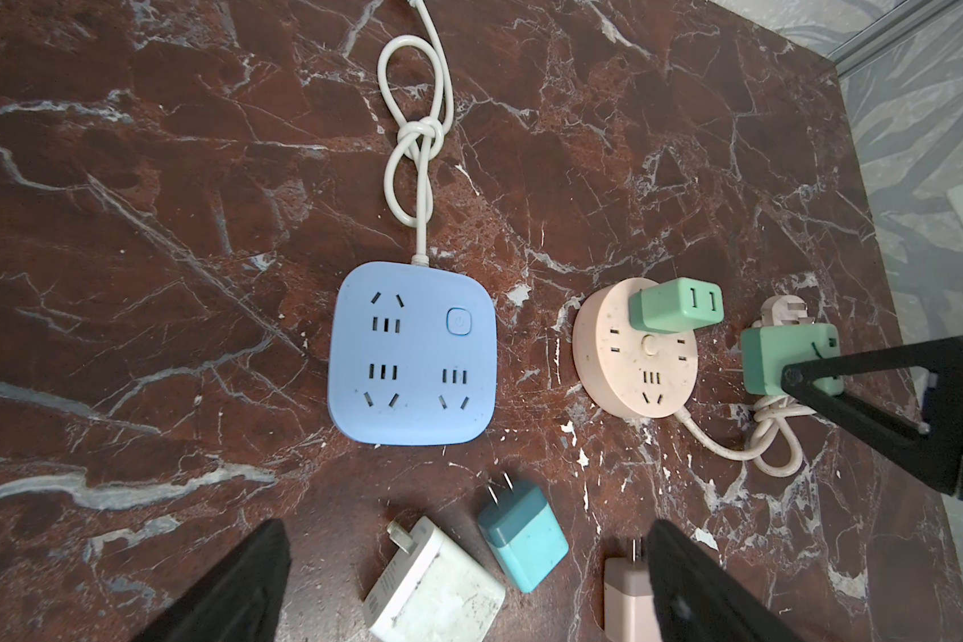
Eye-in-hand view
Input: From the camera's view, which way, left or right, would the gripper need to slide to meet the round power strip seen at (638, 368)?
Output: right
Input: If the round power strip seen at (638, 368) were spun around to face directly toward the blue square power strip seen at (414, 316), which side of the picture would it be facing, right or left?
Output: left
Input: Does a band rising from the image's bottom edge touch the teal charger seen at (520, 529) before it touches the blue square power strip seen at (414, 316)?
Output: yes
